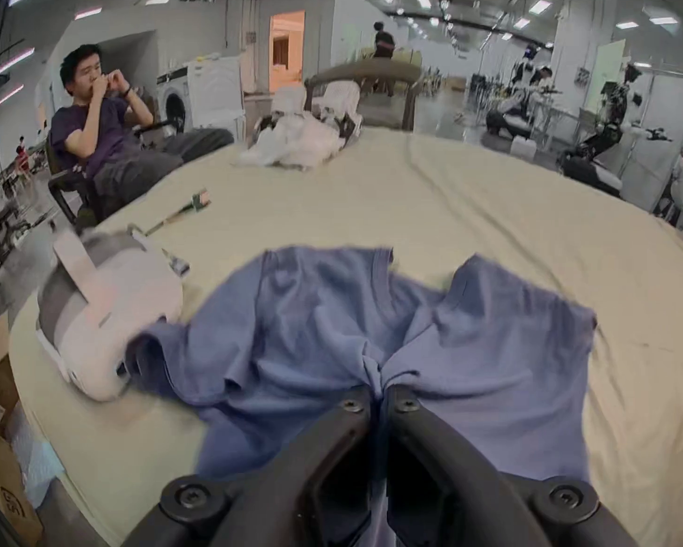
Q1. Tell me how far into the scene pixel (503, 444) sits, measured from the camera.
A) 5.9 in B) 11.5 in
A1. A

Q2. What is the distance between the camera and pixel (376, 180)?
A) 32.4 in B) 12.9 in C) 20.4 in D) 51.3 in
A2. C

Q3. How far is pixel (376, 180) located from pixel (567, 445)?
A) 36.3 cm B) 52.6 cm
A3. B

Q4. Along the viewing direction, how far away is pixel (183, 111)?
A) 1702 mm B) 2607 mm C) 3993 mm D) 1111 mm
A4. A

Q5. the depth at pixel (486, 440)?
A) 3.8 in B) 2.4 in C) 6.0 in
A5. C

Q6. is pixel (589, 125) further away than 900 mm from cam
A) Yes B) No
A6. A

